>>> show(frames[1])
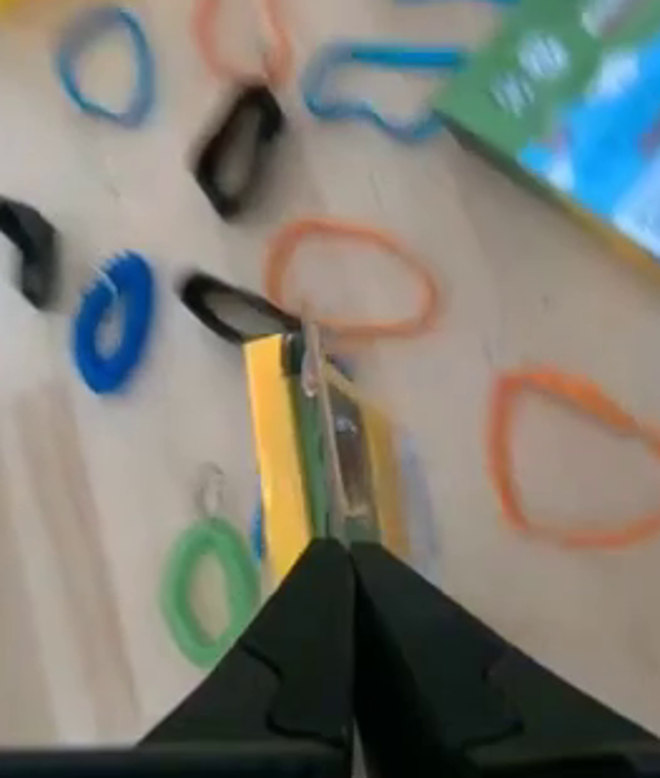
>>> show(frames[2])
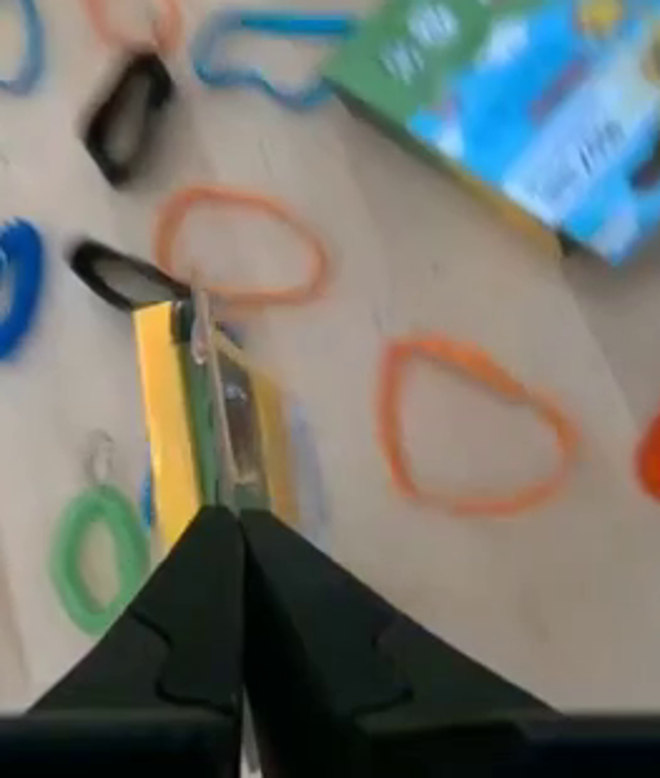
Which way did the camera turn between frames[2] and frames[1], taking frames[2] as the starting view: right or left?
Left
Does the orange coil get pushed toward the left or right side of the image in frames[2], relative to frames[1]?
Left
